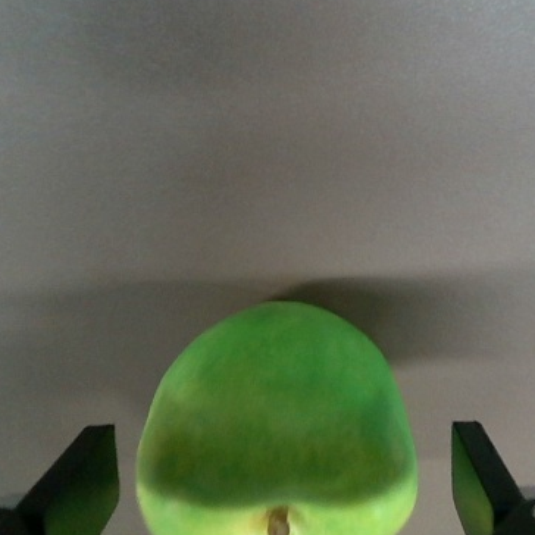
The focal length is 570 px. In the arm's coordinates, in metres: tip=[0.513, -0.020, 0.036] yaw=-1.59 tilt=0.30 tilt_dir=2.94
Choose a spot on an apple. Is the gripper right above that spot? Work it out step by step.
Apple: at (278, 459)
Where the gripper would land: (284, 434)
Error right in the image: about 0.001 m
Error up in the image: about 0.013 m, ignoring height (the point only appears below the landing spot because of the viewpoint)
Image right, in the arm's axes = (cos(yaw), sin(yaw)) = (cos(-1.59), sin(-1.59)) = (-0.019, -1.000)
Image up, in the arm's axes = (-sin(yaw), cos(yaw)) = (1.000, -0.019)
Move = error right * image right + error up * image up = 0.001 * (-0.019, -1.000) + 0.013 * (1.000, -0.019) = (0.013, -0.001) m
Goal = tip + move = (0.513, -0.020) + (0.013, -0.001) = (0.526, -0.021) m
Length of the move = sqrt(0.013^2 + (-0.001)^2) = 0.013 m
Lined up (within 0.02 m)? 0.013 < 0.02, so yes
